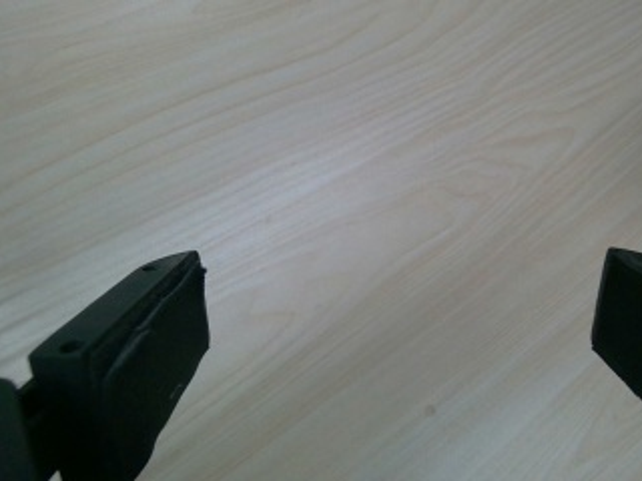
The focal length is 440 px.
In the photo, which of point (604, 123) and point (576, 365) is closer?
point (576, 365)

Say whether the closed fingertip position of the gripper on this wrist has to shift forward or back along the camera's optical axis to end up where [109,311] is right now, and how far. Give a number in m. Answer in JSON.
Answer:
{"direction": "back", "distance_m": 0.041}

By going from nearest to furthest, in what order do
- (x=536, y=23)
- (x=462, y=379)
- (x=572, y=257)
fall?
(x=462, y=379), (x=572, y=257), (x=536, y=23)

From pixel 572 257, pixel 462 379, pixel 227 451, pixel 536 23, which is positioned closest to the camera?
pixel 227 451

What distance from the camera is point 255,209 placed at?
0.24 m

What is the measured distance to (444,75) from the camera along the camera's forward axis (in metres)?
0.29

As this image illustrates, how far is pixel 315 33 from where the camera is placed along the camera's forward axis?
27.6 cm

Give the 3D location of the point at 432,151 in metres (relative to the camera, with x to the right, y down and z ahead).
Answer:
(0.071, -0.057, 0.273)

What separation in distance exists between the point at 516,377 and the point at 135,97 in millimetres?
269

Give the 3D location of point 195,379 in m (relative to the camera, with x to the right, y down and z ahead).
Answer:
(-0.061, 0.068, 0.219)

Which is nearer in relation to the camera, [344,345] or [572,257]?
[344,345]

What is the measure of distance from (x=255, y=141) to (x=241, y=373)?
12.7 cm

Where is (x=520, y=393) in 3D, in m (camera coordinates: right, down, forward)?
(0.118, 0.091, 0.248)

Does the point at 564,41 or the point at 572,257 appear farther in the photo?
the point at 564,41

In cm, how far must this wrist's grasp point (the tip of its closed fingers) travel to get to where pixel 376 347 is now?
13.7

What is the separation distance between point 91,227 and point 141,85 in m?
0.08

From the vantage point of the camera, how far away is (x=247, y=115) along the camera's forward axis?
0.26 meters

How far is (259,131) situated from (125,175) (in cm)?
7.5

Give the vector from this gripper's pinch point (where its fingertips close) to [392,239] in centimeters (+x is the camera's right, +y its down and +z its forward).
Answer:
(2.3, -0.8, 14.3)

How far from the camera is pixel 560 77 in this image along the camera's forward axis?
306mm

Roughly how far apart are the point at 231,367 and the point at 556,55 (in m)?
0.31

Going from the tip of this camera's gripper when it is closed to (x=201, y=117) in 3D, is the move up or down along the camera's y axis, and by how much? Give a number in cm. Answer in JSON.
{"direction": "up", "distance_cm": 7.7}

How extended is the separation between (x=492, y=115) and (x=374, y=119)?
0.09m

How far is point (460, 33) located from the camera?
11.70 inches

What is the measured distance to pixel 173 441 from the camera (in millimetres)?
211

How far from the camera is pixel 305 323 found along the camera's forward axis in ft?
0.77

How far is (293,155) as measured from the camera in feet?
0.84
